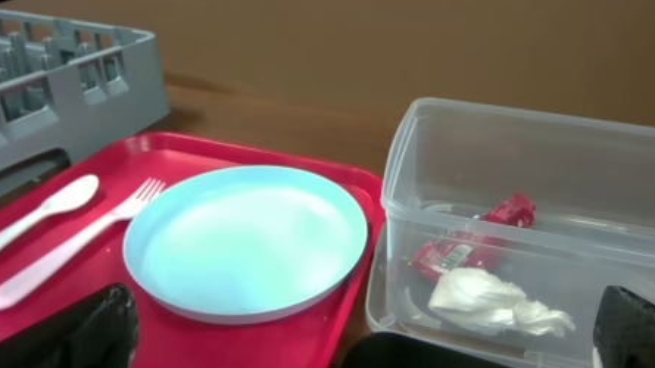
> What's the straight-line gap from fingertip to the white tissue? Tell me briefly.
Estimated at 22.4 cm.
